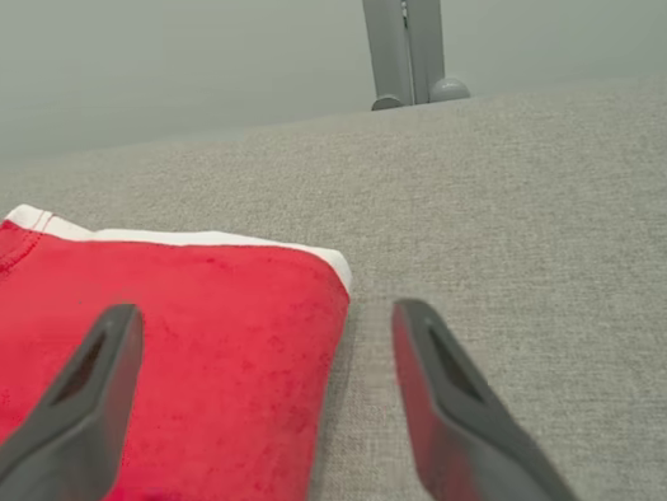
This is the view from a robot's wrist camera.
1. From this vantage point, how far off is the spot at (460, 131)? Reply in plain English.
Around 329 mm.
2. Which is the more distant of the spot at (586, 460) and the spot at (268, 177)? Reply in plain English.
The spot at (268, 177), by depth.
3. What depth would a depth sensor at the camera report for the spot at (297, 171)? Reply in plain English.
I'd estimate 326 mm.
